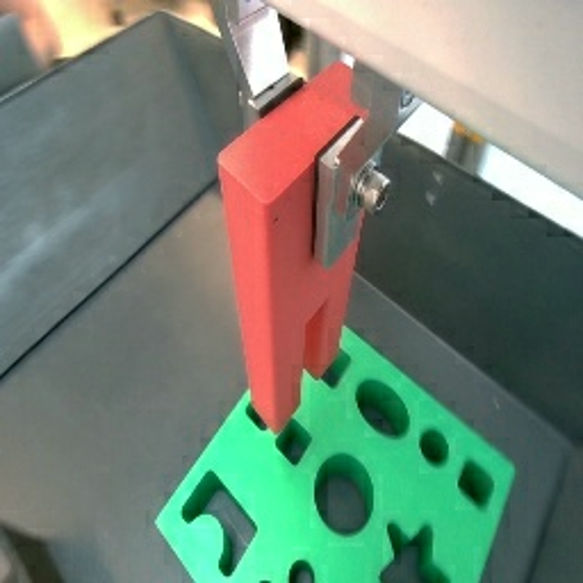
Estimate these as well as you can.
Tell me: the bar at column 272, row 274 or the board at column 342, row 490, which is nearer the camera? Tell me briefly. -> The bar sits closer.
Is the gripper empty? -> No, it is holding a red block.
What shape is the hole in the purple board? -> The board is green, with several differently shaped holes.
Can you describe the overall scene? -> Metal gripper jaws hold a red block with a notch in its lower end. Below it, a green board with cutouts of various shapes lies on a dark grey surface with raised sides. The background at the top is bright and blurry.
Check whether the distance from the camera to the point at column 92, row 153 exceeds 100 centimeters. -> No.
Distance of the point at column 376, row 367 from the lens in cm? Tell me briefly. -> Depth: 36.7 centimeters.
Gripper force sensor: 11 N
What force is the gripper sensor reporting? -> 11 N
